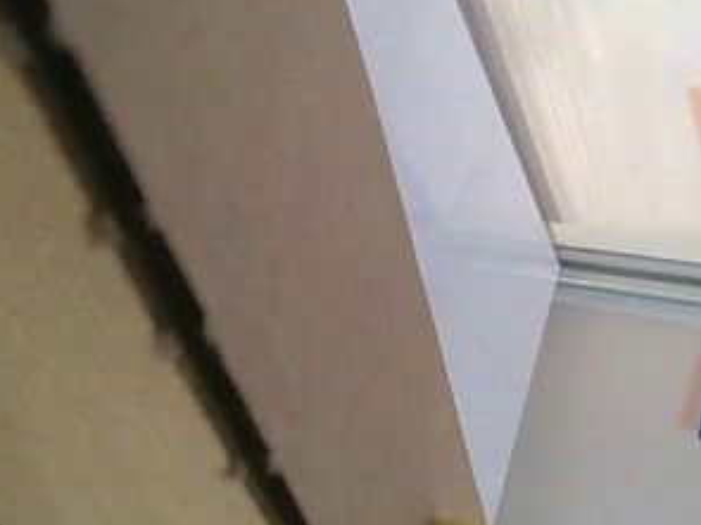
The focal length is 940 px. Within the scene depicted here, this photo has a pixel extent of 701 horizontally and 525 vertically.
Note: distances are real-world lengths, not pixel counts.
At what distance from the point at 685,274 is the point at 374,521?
0.761m

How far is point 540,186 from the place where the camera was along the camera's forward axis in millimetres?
721

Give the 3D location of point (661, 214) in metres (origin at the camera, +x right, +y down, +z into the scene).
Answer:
(0.243, -0.037, 0.717)

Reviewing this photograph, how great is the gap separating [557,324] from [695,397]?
0.133 meters

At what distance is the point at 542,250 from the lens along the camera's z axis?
0.720m

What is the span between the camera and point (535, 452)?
0.782 m

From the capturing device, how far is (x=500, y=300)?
0.640m

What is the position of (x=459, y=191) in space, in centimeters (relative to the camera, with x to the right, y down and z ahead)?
(6.5, -4.2, 54.6)

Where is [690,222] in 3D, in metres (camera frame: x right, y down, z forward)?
(0.263, -0.031, 0.710)

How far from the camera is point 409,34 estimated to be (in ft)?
1.498

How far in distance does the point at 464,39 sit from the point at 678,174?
8.91 inches

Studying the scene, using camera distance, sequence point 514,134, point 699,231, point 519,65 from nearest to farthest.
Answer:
point 519,65 → point 514,134 → point 699,231

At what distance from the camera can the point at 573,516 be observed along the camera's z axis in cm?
74.9

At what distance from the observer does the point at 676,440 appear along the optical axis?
749 millimetres

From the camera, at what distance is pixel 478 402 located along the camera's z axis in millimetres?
628

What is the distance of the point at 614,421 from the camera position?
77.2cm

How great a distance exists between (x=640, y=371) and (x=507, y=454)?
15.7 cm

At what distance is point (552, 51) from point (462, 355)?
198mm

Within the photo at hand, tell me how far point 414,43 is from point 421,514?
15.75 inches

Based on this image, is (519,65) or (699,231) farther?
(699,231)

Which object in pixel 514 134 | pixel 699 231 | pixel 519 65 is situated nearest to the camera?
pixel 519 65
